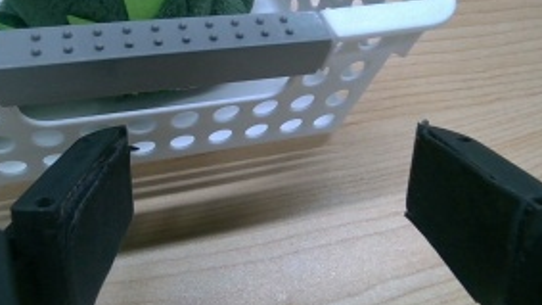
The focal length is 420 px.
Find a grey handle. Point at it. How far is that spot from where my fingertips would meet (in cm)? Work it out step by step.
Where the fingertips would meet: pixel (263, 156), depth ≈ 11.4 cm
Grey handle: pixel (152, 58), depth ≈ 9.2 cm
Forward = object depth - fingertip depth = 9.2 - 11.4 = -2.2 cm
Right of the fingertips ≈ -2.6 cm
Down from the fingertips ≈ -2.3 cm
Total distance = √(forward² + right² + down²) = √((-2.2)² + (-2.6)² + (-2.3)²) = 4.1 cm
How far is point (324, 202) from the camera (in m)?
0.16
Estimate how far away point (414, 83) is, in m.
0.21
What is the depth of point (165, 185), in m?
0.16
